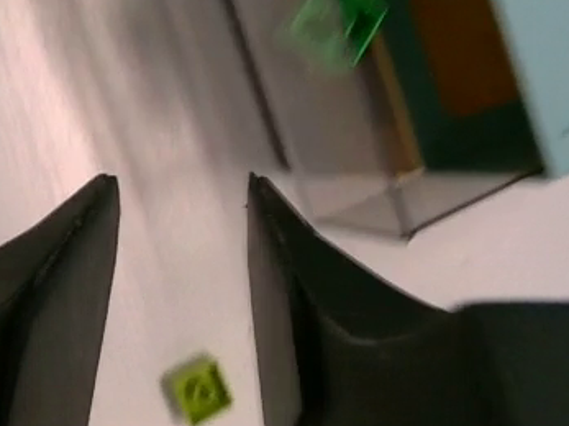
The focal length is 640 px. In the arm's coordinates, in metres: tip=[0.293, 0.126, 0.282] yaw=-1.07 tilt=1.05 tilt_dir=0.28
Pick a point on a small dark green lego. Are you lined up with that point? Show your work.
Small dark green lego: pixel (195, 387)
Spot straight below the gripper: (46, 195)
Error right in the picture ≈ 0.094 m
Error up in the picture ≈ -0.120 m
Picture right, in the arm's axes = (cos(yaw), sin(yaw)) = (cos(-1.07), sin(-1.07)) = (0.480, -0.877)
Picture up, in the arm's axes = (-sin(yaw), cos(yaw)) = (0.877, 0.480)
Move = error right × picture right + error up × picture up = 0.094 × (0.480, -0.877) + (-0.120) × (0.877, 0.480) = (-0.060, -0.140) m
New position = tip + move = (0.293, 0.126) + (-0.060, -0.140) = (0.233, -0.014) m
Length of the move = √((-0.060)² + (-0.140)²) = 0.152 m
Lined up (within 0.02 m)? 0.152 ≥ 0.02, so no
